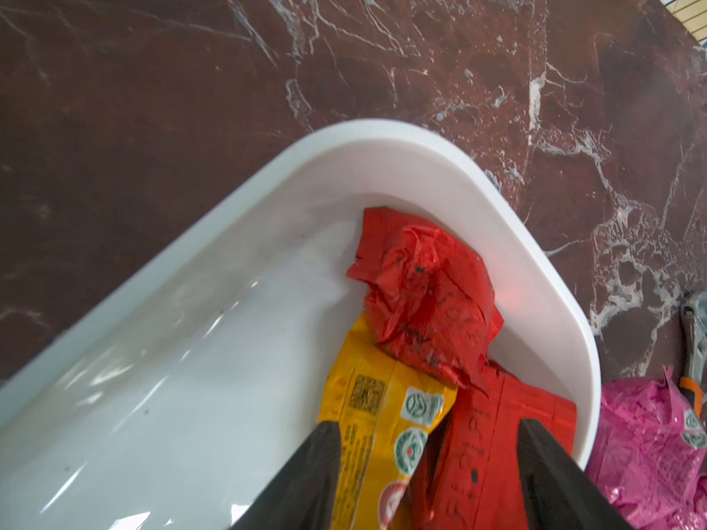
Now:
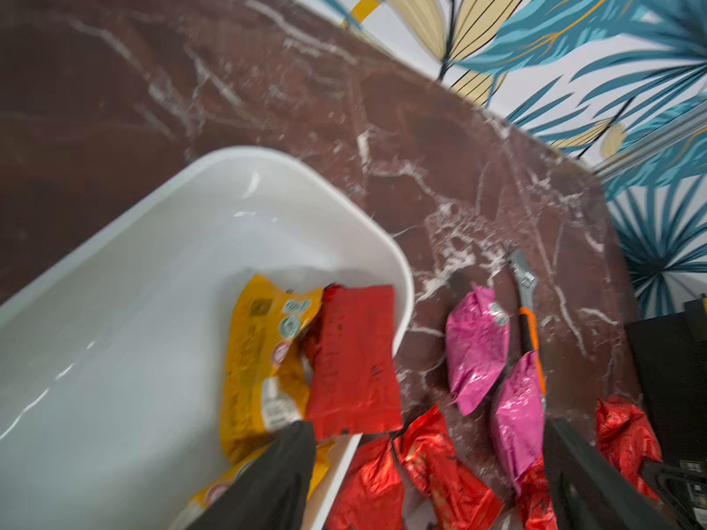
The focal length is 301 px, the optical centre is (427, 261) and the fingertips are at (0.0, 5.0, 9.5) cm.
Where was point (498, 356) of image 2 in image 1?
[673, 488]
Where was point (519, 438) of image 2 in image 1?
out of view
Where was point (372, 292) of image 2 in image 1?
[538, 400]
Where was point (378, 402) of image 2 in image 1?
out of view
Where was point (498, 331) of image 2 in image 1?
[684, 452]
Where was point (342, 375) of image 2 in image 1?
out of view
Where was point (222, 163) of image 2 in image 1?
[350, 146]
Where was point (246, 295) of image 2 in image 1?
[347, 356]
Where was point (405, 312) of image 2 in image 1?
[583, 450]
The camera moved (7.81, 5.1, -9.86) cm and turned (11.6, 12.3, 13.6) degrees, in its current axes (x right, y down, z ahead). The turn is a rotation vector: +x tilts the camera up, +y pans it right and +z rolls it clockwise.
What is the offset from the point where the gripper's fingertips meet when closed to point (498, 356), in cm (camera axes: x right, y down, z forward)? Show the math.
Match in image 1: (673, 488)
Lens distortion: small
Corrected for the turn = (673, 488) rotated by (-11.6, -12.3, -13.6) degrees = (658, 488)
Shift in x = 658 - 498 = 160 px
Pixels from centre = 658 - 427 = 231 px
Depth = (focal length * move right - pixels from centre * move ahead) / shift = (301 * 7.81 - 231 * (-9.86)) / 160 = (2350.81 - (-2277.66)) / 160 = 4628.47 / 160 = 28.9 cm
Right of the camera: about 6.8 cm
Down from the camera: about 8.5 cm
Offset = (right, down, depth) - fingertips = (6.8, 8.5, 28.9) - (0.0, 5.0, 9.5) = (6.8, 3.5, 19.4) cm
Is that point where the fingertips would close? no
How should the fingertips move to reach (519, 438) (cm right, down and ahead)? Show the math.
Match in image 1: out of view, so can't triangulate
Depth by eye: about 30.0 cm
Right of the camera: about 9.2 cm
Down from the camera: about 16.5 cm
Offset = (right, down, depth) - fingertips = (9.2, 16.5, 30.0) - (0.0, 5.0, 9.5) = (9.2, 11.5, 20.5) cm
Is that point where the fingertips would close? no
